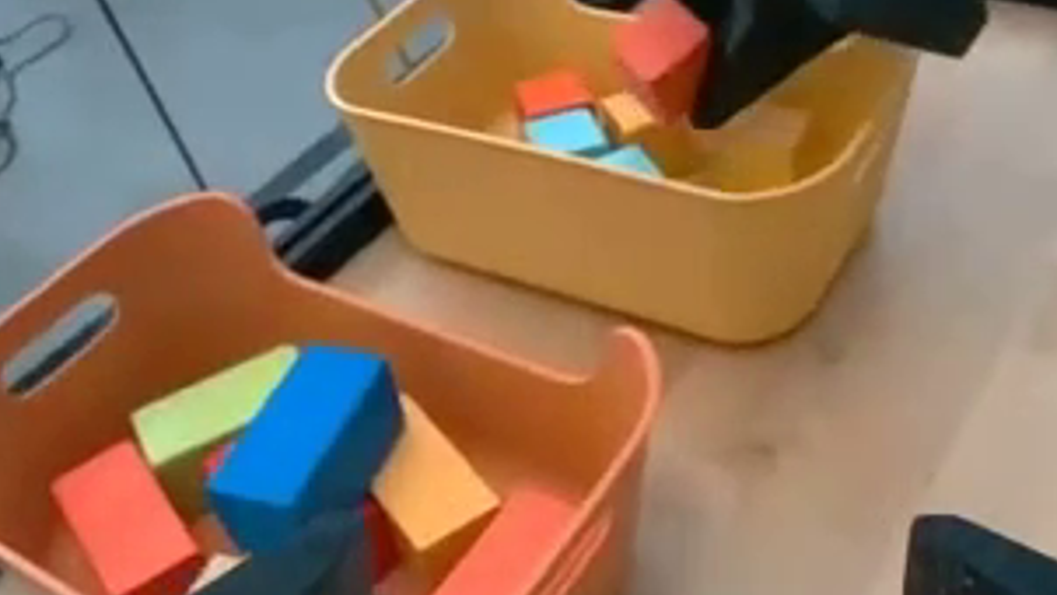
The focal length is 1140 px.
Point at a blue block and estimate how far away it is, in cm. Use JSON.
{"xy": [302, 463], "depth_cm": 31.6}
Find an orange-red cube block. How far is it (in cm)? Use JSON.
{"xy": [141, 547], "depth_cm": 34.4}
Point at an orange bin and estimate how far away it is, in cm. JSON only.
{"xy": [187, 285], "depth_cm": 40.1}
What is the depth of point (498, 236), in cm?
42.7
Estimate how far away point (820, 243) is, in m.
0.380
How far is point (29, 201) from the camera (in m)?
2.246
